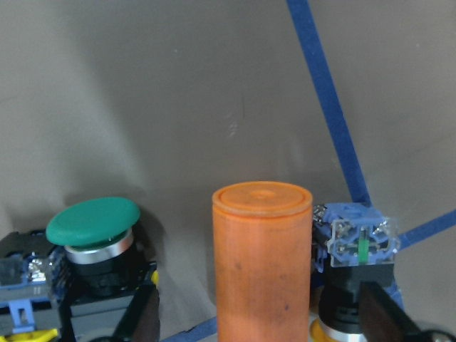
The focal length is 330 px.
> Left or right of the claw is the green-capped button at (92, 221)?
left
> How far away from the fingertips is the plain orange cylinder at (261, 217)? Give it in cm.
4.6 cm
